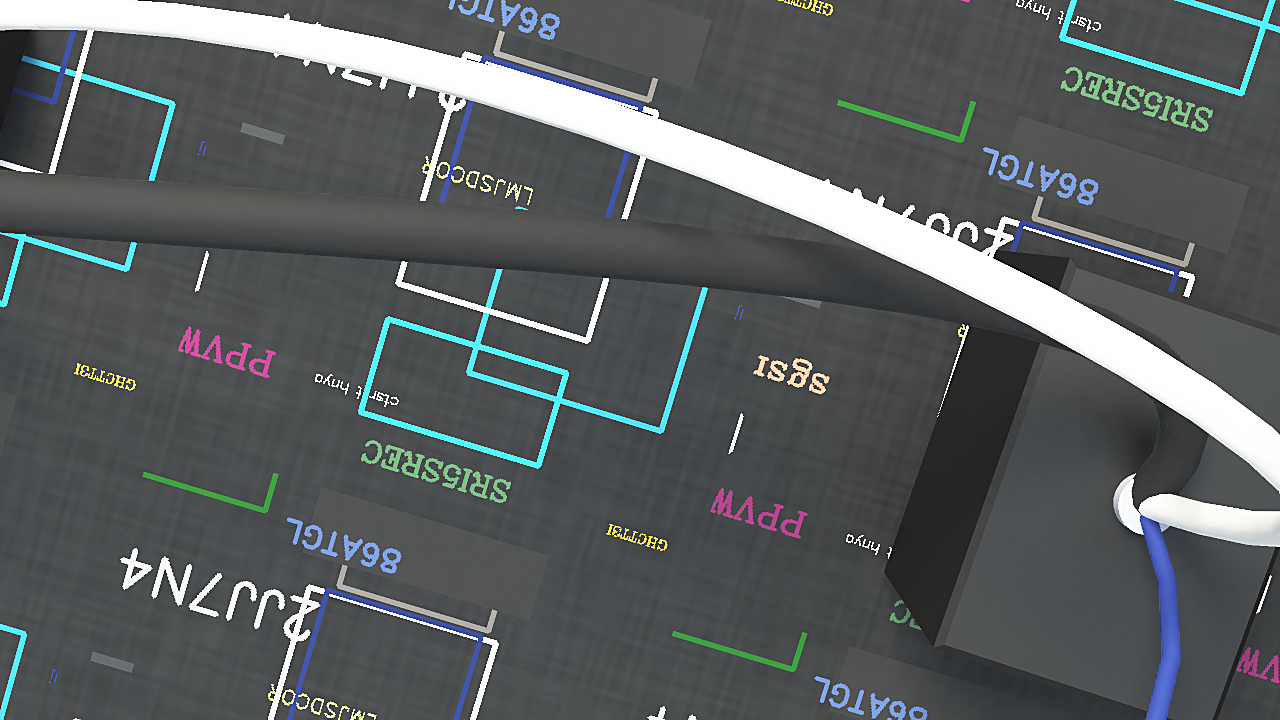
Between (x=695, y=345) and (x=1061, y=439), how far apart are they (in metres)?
0.14

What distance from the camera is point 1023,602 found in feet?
1.51

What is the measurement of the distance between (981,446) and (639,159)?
144 millimetres

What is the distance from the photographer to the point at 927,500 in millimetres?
530

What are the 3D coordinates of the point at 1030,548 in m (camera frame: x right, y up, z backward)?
(0.100, -0.049, -0.458)

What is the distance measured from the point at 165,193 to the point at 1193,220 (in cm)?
34.7

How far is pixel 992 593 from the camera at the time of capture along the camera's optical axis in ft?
1.51

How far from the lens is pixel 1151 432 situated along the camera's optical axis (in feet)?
1.50

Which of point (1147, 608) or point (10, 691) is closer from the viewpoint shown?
point (1147, 608)

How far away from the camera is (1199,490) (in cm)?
45.7

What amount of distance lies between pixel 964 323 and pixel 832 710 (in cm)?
23.3

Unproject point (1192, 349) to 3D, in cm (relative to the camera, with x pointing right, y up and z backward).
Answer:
(14.1, 0.3, -45.4)

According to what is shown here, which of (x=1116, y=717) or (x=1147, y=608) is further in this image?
(x=1116, y=717)

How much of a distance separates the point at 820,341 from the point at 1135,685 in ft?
0.49

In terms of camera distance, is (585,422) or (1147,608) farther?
(585,422)

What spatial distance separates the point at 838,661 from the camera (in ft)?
1.85

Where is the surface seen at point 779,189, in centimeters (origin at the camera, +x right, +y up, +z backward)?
(2.5, 3.1, -31.9)

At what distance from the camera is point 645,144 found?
0.33m

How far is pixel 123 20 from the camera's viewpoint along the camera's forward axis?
0.40 meters

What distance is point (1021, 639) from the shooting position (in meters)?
0.46

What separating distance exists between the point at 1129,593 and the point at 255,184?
0.29 m
